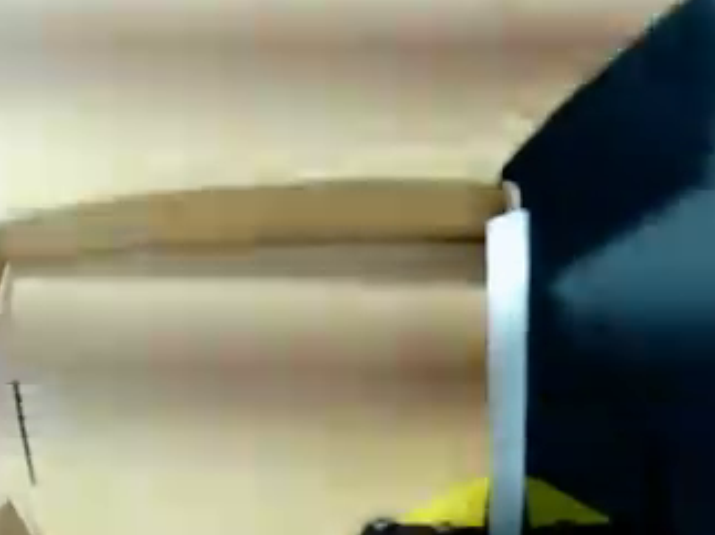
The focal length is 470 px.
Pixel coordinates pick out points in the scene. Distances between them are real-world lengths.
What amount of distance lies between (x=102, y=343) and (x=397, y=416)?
0.103 m

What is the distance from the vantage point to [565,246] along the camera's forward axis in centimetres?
9.5

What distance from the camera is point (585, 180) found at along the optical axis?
3.70 inches

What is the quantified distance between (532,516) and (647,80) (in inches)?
4.06

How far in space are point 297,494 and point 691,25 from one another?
0.167 meters

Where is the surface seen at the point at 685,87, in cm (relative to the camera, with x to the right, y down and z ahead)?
(7.7, -4.8, 8.7)

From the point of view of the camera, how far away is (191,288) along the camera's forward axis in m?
0.123

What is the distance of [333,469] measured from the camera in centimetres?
11.3

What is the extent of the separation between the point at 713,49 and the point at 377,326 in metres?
0.114

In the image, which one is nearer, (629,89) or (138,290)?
(629,89)

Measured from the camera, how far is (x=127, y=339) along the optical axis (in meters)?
0.134

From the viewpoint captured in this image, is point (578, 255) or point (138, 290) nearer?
point (578, 255)

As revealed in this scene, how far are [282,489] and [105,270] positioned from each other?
0.086m

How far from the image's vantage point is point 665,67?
0.292ft

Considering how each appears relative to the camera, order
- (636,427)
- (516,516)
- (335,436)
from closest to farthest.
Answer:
1. (516,516)
2. (636,427)
3. (335,436)

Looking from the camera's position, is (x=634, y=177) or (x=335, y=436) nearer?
(x=634, y=177)

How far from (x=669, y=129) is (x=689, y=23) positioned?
0.035m

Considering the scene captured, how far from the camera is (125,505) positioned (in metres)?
0.140

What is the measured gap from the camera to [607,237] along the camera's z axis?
0.092 meters

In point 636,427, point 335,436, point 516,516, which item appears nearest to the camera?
point 516,516

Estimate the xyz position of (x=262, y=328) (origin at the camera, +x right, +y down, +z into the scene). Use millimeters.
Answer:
(-25, 15, 117)

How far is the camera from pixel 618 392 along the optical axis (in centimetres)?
8.9

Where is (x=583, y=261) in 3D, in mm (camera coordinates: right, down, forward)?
(49, -2, 93)
